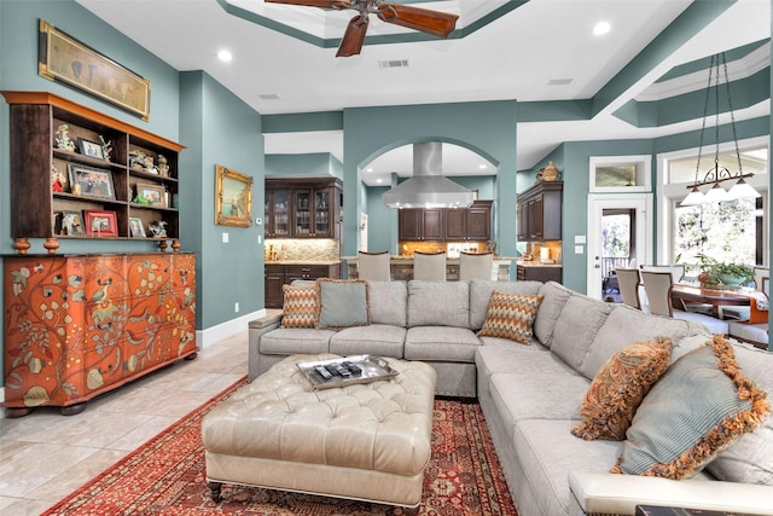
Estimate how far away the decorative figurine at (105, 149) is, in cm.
333.6
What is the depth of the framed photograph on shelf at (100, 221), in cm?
328.1
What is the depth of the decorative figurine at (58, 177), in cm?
292.6
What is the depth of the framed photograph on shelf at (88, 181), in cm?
317.6
